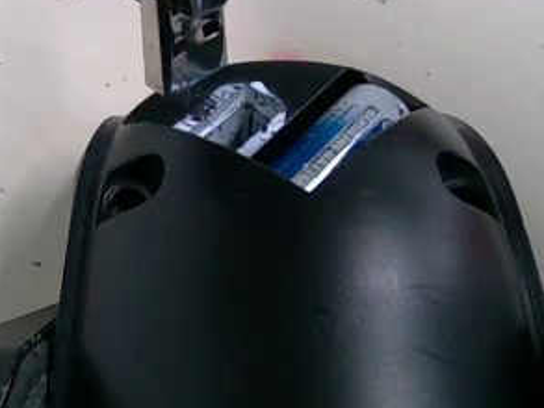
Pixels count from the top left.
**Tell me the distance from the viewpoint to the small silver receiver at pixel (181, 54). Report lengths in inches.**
Its depth is about 3.9 in.

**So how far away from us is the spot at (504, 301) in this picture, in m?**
Roughly 0.087 m from the viewpoint.

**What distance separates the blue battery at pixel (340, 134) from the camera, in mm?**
Looks like 101 mm.

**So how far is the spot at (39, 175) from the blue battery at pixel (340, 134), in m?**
~0.050 m

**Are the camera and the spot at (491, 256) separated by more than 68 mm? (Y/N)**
Y.

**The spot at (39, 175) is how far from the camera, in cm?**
About 11.7 cm.

